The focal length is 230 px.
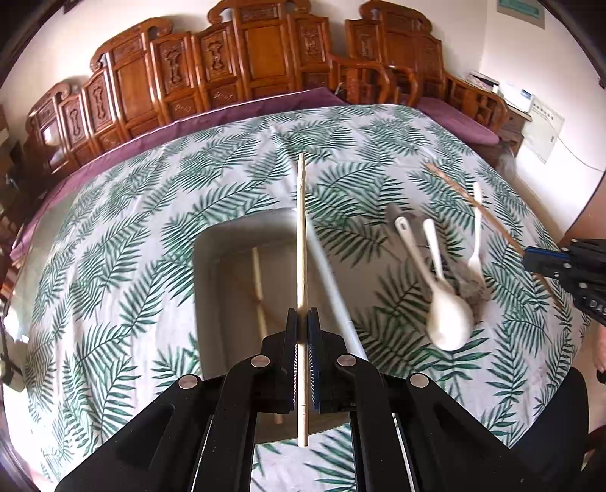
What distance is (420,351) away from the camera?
0.202 meters

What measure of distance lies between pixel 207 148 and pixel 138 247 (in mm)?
281

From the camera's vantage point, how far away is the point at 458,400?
16.5 centimetres

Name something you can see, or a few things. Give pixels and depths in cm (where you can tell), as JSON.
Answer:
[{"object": "grey rectangular box", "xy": [212, 287], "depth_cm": 23.6}, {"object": "pale chopstick", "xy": [300, 235]}]

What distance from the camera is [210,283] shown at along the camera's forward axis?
0.231 m

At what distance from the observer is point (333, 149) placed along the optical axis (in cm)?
41.3

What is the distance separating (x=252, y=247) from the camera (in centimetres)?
27.4

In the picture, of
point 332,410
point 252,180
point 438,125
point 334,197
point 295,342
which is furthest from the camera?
point 438,125

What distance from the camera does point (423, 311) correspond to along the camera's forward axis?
8.93 inches

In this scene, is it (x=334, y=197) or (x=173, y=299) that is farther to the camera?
(x=334, y=197)

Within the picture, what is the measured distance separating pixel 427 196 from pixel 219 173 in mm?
362

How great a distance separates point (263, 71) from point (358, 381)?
4.263ft

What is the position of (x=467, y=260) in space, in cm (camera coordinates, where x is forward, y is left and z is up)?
(26.1, -22.5, -0.4)

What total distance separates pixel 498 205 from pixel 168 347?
57.7 centimetres

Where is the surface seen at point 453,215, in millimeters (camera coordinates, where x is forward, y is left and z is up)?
(310, -240, 68)

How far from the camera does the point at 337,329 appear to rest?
218mm

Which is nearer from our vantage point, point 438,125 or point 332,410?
point 332,410

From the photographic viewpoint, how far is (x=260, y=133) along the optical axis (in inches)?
18.54
